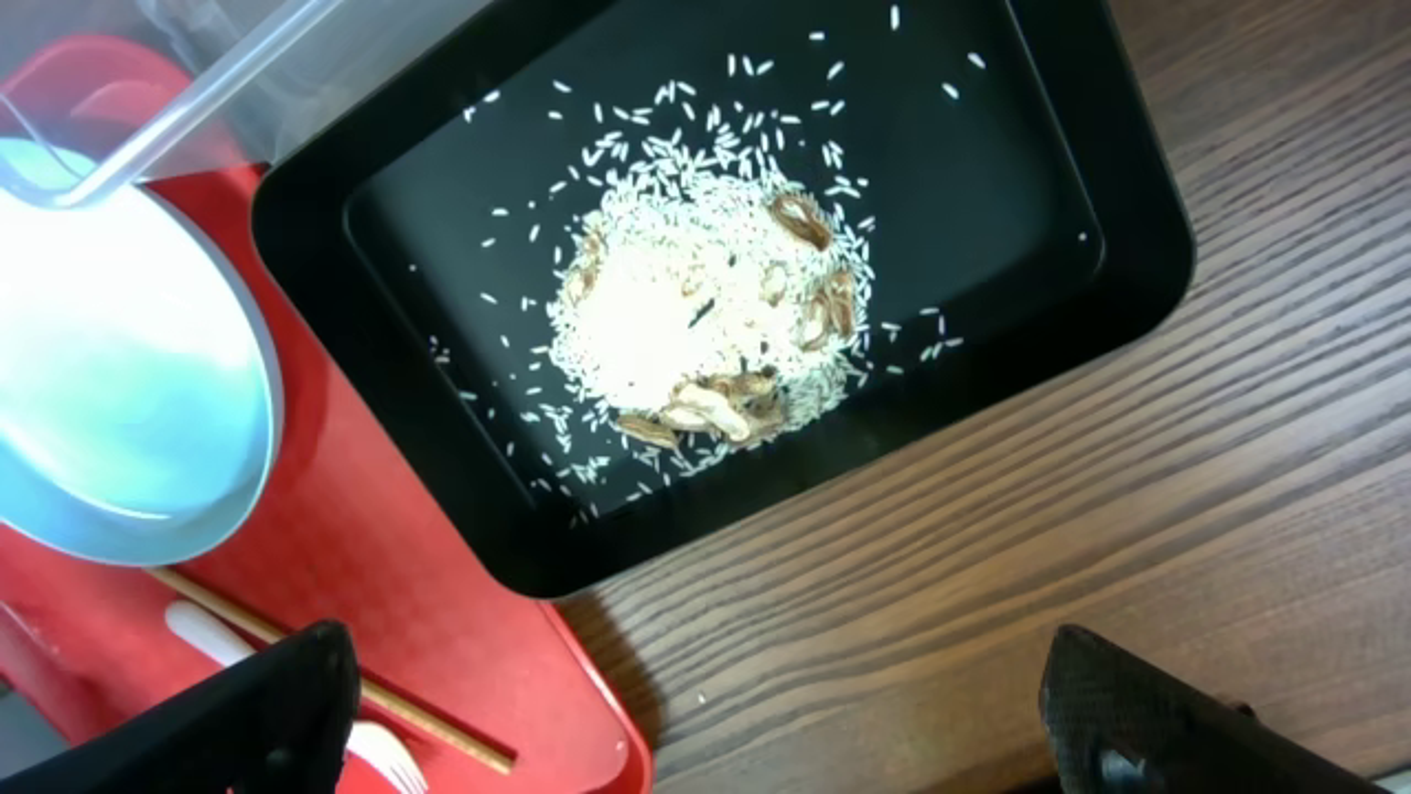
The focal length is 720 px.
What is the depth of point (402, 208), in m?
0.275
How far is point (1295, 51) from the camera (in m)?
0.227
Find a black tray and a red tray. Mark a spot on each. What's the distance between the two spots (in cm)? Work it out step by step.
Black tray: pixel (1030, 239), depth ~ 25.3 cm
Red tray: pixel (345, 552), depth ~ 33.5 cm
Offset across the image ~ 31.3 cm
Depth offset = 33.5 - 25.3 = 8.2 cm
Total distance = sqrt(offset across the image**2 + depth offset**2) = sqrt(31.3**2 + 8.2**2) = 32.4 cm
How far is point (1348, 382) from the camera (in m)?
0.260
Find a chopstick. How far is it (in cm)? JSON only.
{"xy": [232, 614], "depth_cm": 34.9}
